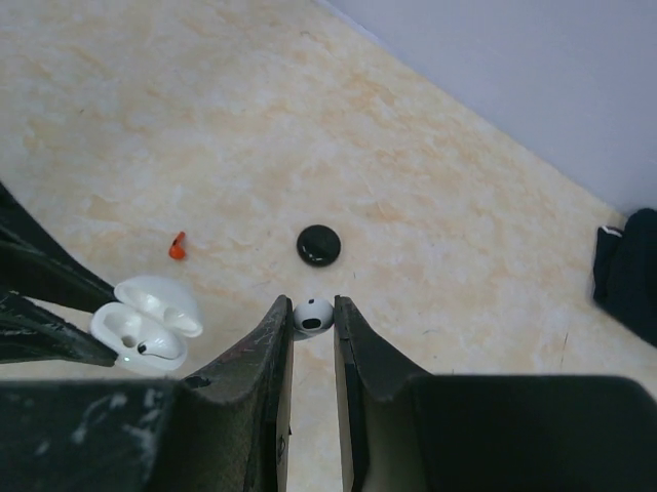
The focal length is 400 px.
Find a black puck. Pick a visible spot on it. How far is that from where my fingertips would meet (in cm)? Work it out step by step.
Where the fingertips would meet: pixel (318, 303), depth ≈ 14.9 cm
Black puck: pixel (319, 245), depth ≈ 43.6 cm
Forward = object depth − fingertip depth = 43.6 − 14.9 = 28.7 cm
Right of the fingertips ≈ -0.6 cm
Down from the fingertips ≈ -2.4 cm
Total distance = √(forward² + right² + down²) = √(28.7² + (-0.6)² + (-2.4)²) = 28.8 cm
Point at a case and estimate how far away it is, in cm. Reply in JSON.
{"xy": [139, 333], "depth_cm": 19.4}
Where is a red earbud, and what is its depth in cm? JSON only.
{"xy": [177, 245], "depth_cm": 41.0}
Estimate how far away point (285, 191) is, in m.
0.478
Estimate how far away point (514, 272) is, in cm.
49.9
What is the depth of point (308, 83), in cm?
55.7
